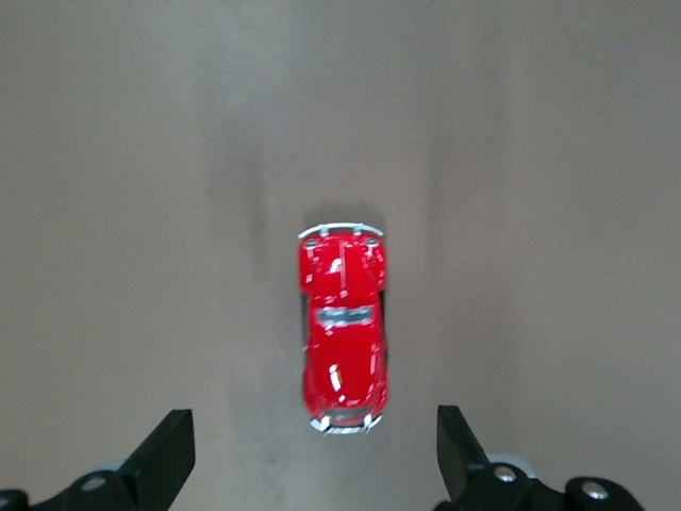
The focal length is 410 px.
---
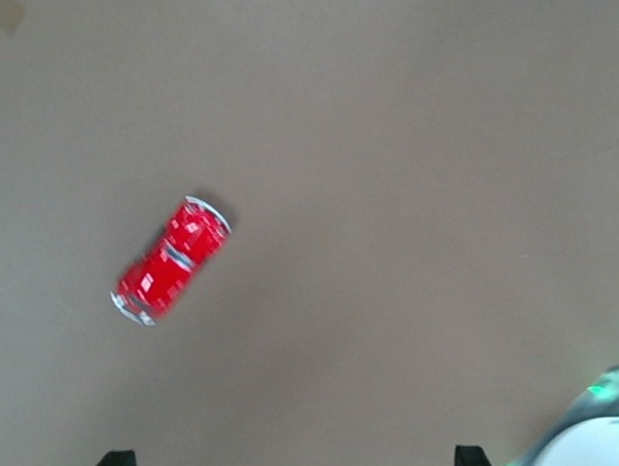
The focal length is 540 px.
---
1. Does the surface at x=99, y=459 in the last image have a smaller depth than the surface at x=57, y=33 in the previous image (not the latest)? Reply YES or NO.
NO
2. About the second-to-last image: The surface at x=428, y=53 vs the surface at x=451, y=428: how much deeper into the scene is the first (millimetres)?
approx. 81 millimeters
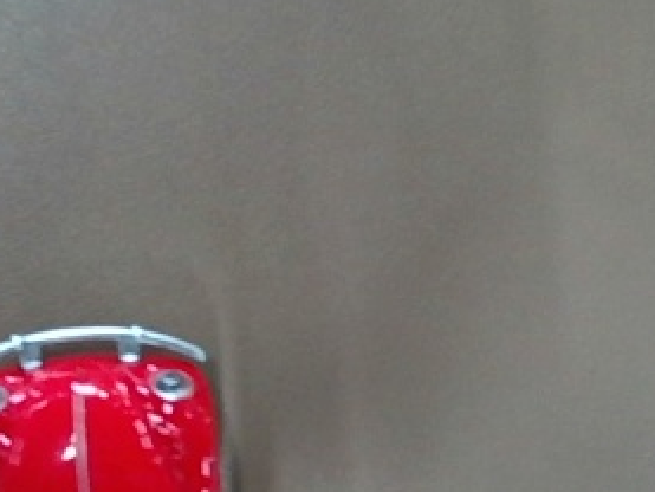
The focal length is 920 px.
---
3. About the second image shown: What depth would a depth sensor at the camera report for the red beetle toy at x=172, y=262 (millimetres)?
approx. 427 millimeters
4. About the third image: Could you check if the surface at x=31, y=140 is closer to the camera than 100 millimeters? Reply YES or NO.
NO
